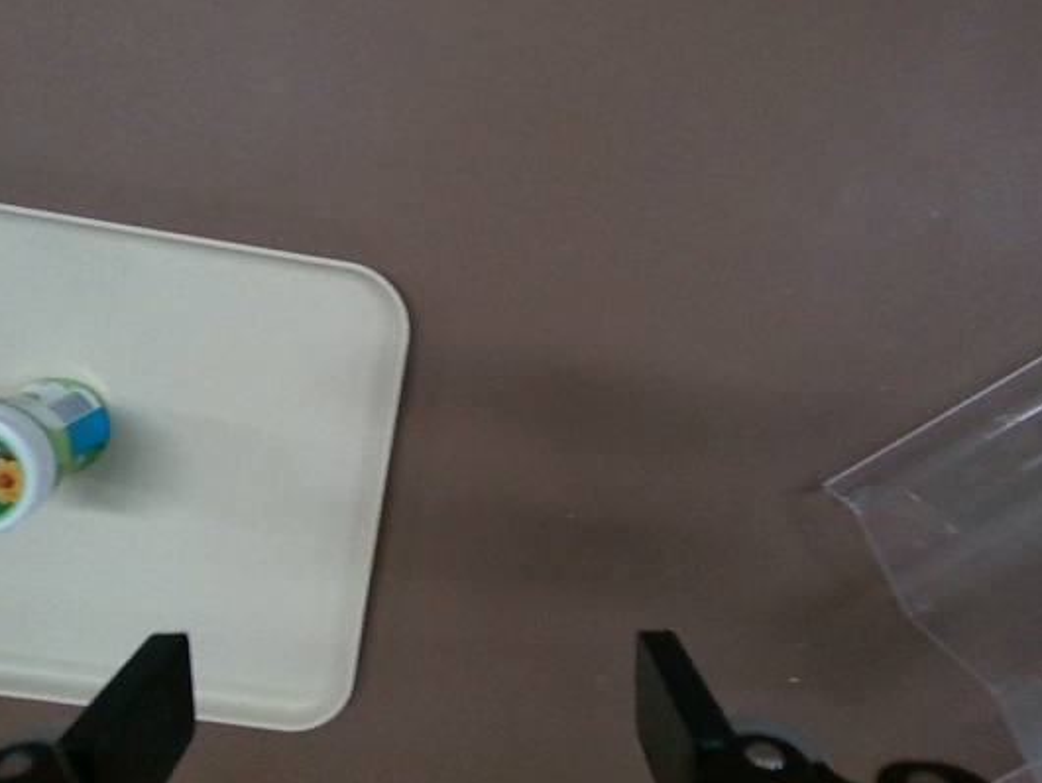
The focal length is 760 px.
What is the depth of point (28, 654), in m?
0.422
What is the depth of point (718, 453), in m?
0.421
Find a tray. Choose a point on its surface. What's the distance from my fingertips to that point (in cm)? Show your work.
Where the fingertips would meet: at (417, 637), depth ≈ 15.5 cm
Tray: at (221, 494), depth ≈ 41.0 cm
Ahead = object depth - fingertip depth = 41.0 - 15.5 = 25.5 cm
Right of the fingertips ≈ -12.2 cm
Down from the fingertips ≈ 1.1 cm
Straight-line distance = √(ahead² + right² + down²) = √(25.5² + (-12.2)² + 1.1²) = 28.3 cm
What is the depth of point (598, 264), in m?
0.397
